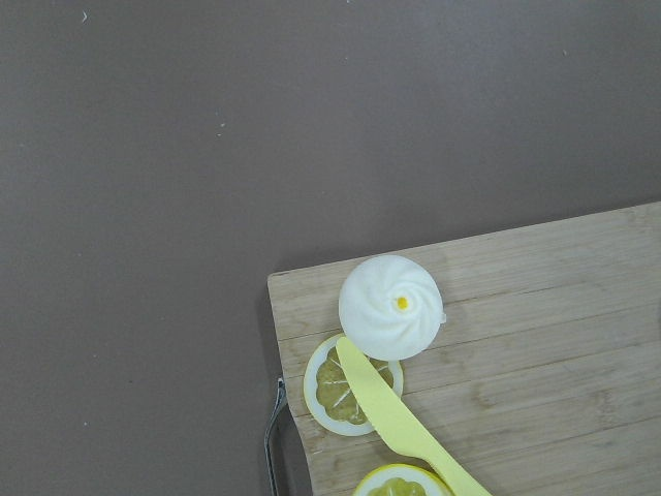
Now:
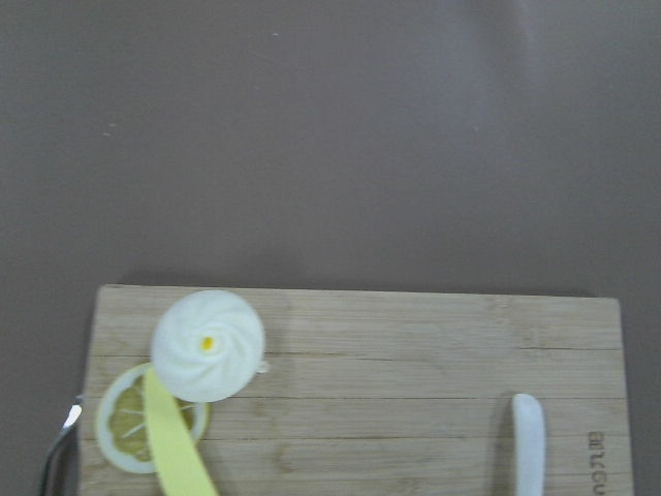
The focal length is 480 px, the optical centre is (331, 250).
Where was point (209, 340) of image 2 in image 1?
[402, 300]
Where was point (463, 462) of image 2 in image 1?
[643, 367]
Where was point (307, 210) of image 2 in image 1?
[432, 167]
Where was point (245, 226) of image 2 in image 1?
[380, 195]
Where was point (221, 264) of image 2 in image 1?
[368, 234]
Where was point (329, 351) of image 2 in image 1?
[494, 292]
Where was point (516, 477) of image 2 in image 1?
out of view
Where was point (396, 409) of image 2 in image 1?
[569, 332]
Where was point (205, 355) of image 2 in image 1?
[403, 314]
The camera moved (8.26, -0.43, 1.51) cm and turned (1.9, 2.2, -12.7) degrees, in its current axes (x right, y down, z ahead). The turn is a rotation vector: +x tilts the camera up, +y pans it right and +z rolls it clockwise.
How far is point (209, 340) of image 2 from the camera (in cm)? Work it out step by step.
Match in image 1: (402, 300)
Lens distortion: small
With the camera's turn undone = (402, 300) rotated by (-1.9, -2.2, 12.7) degrees = (369, 328)
Disparity in x = 369 - 209 = 160 px
Pixels from centre = 369 - 331 = 38 px
Depth = (focal length × move right - pixels from centre × move ahead) / disparity = (480 × 8.26 - 38 × 1.51) / 160 = (3964.8 - 57.38) / 160 = 3907.42 / 160 = 24.4 cm
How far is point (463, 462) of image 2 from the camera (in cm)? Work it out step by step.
Match in image 1: (643, 367)
Lens distortion: small
With the camera's turn undone = (643, 367) rotated by (-1.9, -2.2, 12.7) degrees = (586, 444)
Disparity in x = 586 - 463 = 123 px
Pixels from centre = 586 - 331 = 255 px
Depth = (focal length × move right - pixels from centre × move ahead) / disparity = (480 × 8.26 - 255 × 1.51) / 123 = (3964.8 - 385.05) / 123 = 3579.75 / 123 = 29.1 cm
